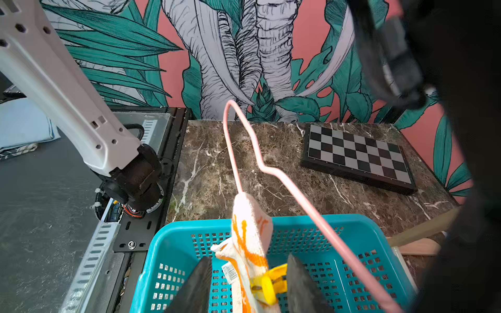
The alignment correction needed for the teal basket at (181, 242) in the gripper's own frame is 10cm to the left and 14cm down.
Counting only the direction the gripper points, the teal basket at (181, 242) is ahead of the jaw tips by 13cm.
